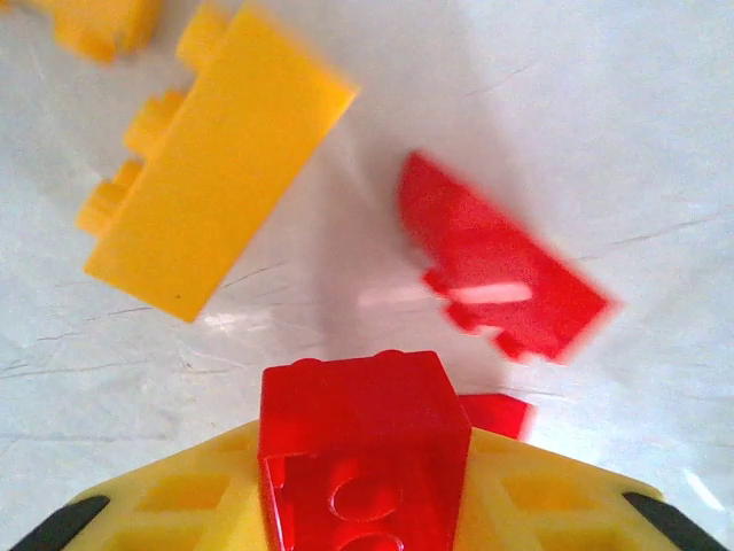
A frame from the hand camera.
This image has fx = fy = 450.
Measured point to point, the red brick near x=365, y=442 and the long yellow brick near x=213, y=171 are 0.046 m apart.
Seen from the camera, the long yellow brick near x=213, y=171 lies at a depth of 0.067 m.
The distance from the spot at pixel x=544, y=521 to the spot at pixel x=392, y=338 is 0.073 m.
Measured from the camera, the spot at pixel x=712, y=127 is 0.117 m away.
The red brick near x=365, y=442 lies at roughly 0.066 m from the camera.
